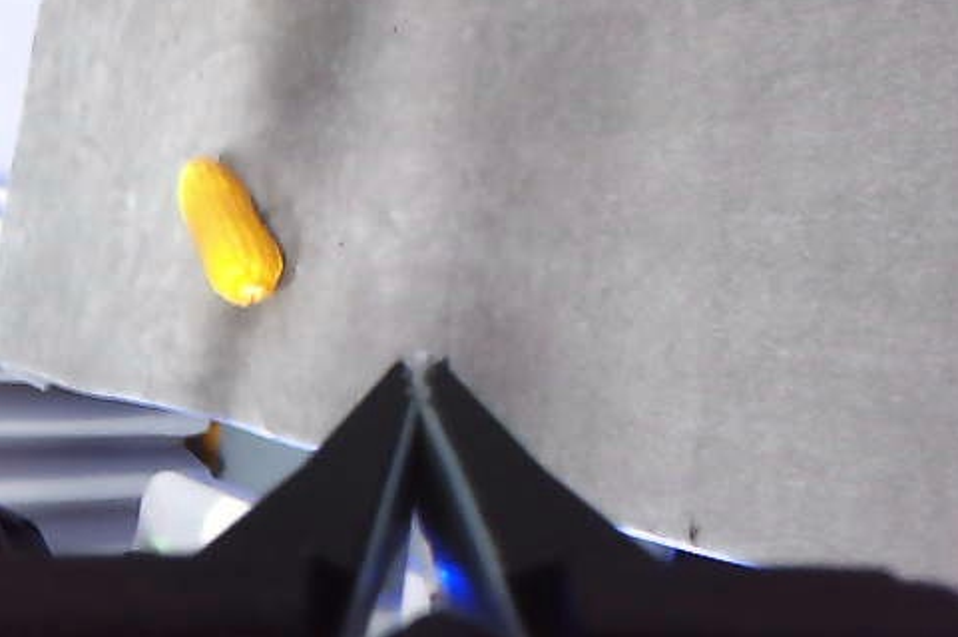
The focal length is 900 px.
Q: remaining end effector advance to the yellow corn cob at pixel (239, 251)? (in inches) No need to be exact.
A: About 16 in.
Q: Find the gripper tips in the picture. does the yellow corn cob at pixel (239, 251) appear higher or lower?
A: Higher.
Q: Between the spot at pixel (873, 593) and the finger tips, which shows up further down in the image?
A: The spot at pixel (873, 593).
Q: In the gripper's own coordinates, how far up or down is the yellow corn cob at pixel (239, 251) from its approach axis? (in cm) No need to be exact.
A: Down 16 cm.
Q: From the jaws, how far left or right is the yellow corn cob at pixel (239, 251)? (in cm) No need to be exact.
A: Left 12 cm.
